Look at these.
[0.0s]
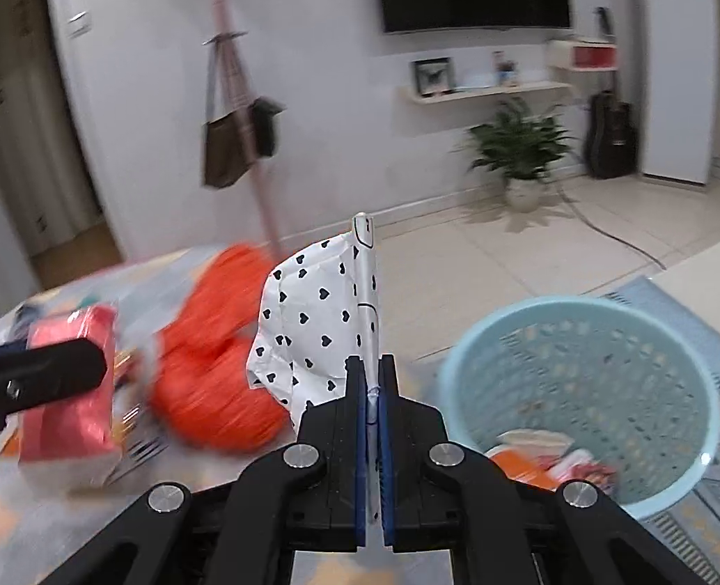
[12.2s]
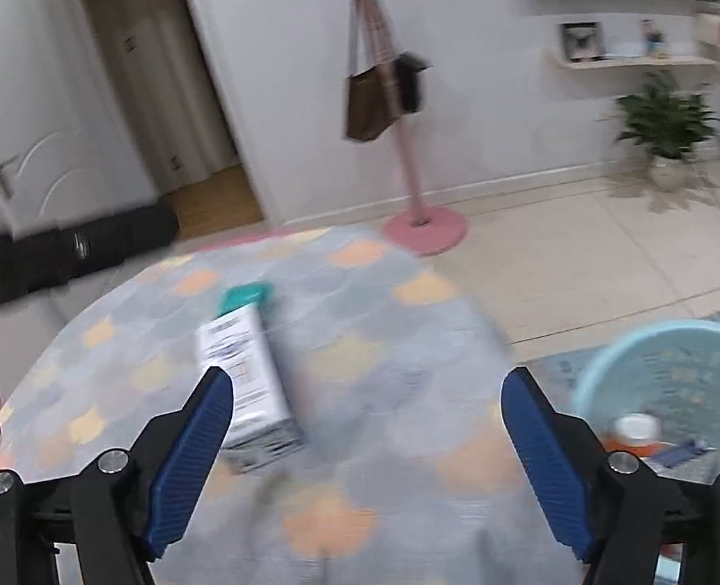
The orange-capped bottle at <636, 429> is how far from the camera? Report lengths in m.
0.38 m
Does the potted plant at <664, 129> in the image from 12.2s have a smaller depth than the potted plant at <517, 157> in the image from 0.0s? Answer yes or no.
yes
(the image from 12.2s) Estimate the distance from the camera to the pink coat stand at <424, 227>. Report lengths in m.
1.76 m
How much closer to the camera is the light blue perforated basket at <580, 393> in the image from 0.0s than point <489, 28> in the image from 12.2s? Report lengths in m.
0.96 m
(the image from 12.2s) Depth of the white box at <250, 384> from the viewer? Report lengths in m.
0.28 m
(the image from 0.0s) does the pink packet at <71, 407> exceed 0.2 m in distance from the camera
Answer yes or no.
no
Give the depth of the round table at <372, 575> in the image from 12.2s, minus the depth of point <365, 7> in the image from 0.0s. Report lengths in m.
-1.32 m
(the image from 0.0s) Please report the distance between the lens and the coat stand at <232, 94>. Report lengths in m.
1.37 m
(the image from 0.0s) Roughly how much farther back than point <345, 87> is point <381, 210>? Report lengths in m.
0.34 m
